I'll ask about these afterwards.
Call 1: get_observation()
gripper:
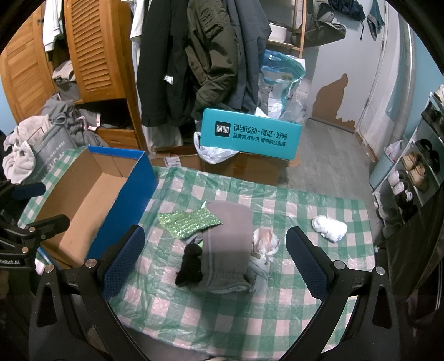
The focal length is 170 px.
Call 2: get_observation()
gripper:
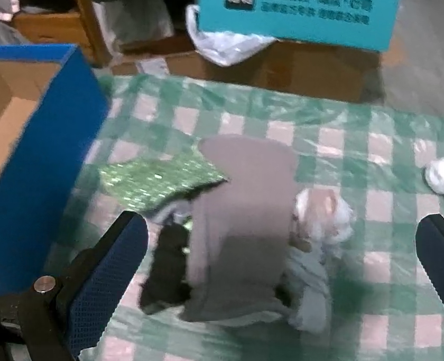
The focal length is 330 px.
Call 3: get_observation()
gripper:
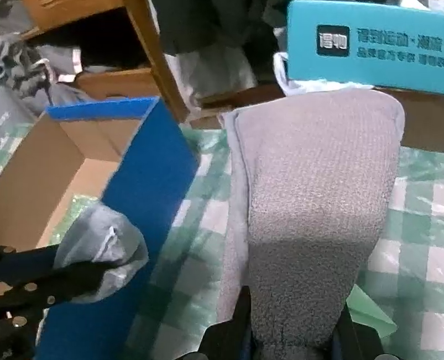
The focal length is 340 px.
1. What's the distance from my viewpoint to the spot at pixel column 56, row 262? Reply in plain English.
The depth of the spot at pixel column 56, row 262 is 186mm.
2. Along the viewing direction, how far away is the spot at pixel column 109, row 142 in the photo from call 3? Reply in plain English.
The spot at pixel column 109, row 142 in the photo from call 3 sits 443mm from the camera.
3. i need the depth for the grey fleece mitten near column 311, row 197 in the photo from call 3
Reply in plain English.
As far as I can tell, the grey fleece mitten near column 311, row 197 in the photo from call 3 is 117mm from the camera.
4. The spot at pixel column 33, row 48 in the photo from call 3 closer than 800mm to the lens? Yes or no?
no
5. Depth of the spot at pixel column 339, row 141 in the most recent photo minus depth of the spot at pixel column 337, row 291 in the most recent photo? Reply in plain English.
The depth offset of the spot at pixel column 339, row 141 in the most recent photo relative to the spot at pixel column 337, row 291 in the most recent photo is 30mm.
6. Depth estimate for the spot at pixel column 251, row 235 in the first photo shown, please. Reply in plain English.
The distance between the lens and the spot at pixel column 251, row 235 in the first photo shown is 320mm.
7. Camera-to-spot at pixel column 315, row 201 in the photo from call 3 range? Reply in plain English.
The camera's distance to the spot at pixel column 315, row 201 in the photo from call 3 comes out to 115mm.
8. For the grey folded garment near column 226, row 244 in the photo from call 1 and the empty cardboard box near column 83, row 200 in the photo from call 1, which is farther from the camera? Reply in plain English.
Depth comparison of the grey folded garment near column 226, row 244 in the photo from call 1 and the empty cardboard box near column 83, row 200 in the photo from call 1: the farther is the empty cardboard box.
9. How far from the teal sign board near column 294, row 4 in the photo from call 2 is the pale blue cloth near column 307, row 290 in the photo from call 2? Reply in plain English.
The distance separating the pale blue cloth near column 307, row 290 in the photo from call 2 and the teal sign board near column 294, row 4 in the photo from call 2 is roughly 438mm.
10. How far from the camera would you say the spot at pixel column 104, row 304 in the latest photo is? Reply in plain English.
The image puts the spot at pixel column 104, row 304 in the latest photo at a depth of 278mm.
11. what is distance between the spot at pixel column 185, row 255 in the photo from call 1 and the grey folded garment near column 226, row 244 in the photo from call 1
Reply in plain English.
The spot at pixel column 185, row 255 in the photo from call 1 and the grey folded garment near column 226, row 244 in the photo from call 1 are 81mm apart.
